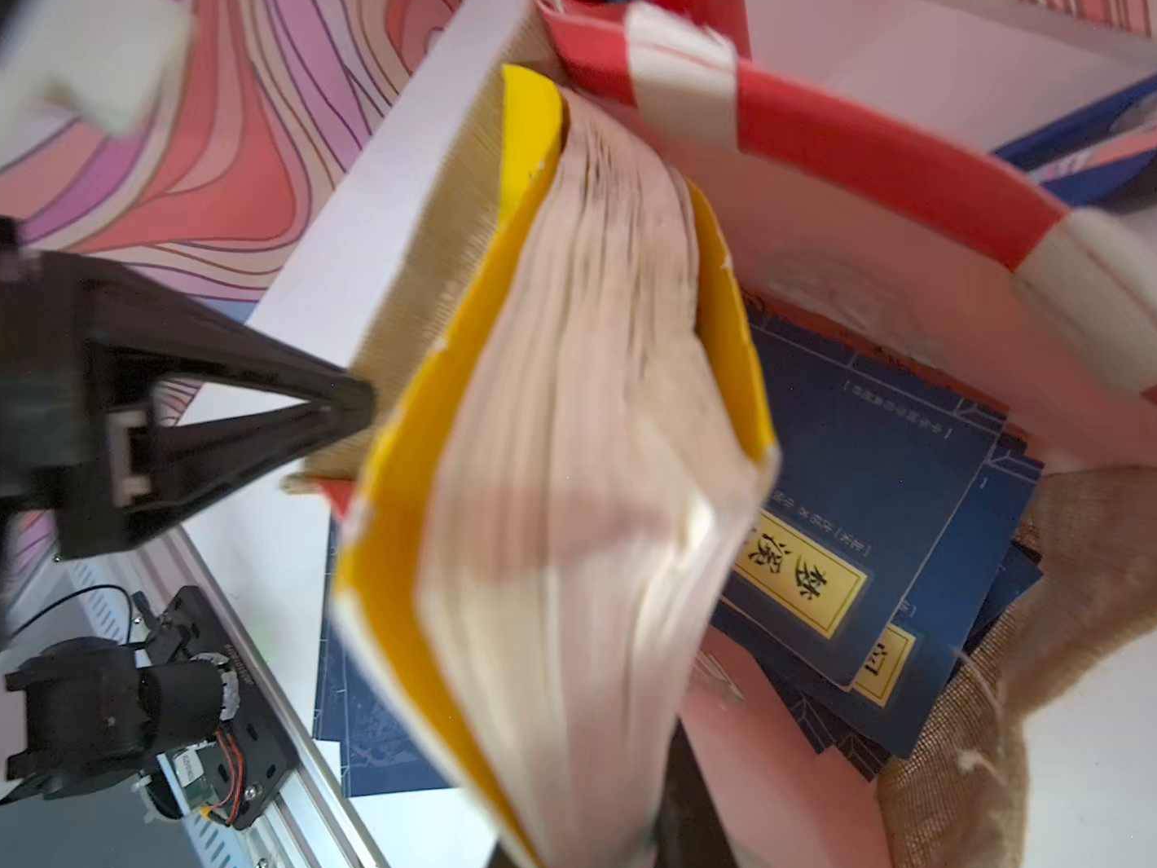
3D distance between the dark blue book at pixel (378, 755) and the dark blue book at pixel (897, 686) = 0.359 m
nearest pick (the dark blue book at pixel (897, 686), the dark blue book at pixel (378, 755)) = the dark blue book at pixel (897, 686)
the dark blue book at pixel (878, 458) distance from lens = 0.235 m
